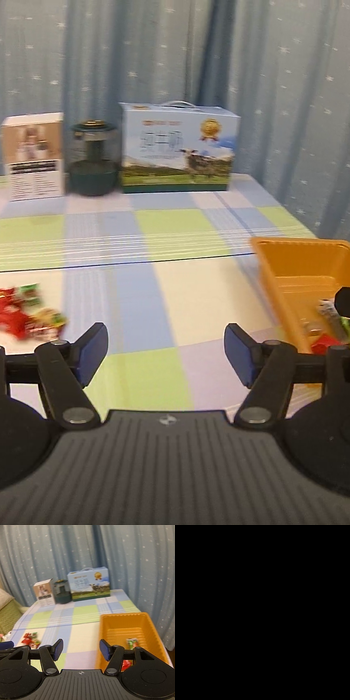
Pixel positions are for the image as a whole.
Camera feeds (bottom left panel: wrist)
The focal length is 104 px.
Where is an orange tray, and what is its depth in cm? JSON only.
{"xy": [127, 620], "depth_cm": 42.1}
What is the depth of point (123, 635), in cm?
40.8
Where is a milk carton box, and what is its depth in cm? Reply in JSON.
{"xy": [90, 584], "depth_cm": 68.5}
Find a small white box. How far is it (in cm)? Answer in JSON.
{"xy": [44, 593], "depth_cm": 72.7}
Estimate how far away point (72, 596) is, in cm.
76.0
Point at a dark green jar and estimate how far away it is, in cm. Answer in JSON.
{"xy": [62, 591], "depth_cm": 72.3}
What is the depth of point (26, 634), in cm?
50.7
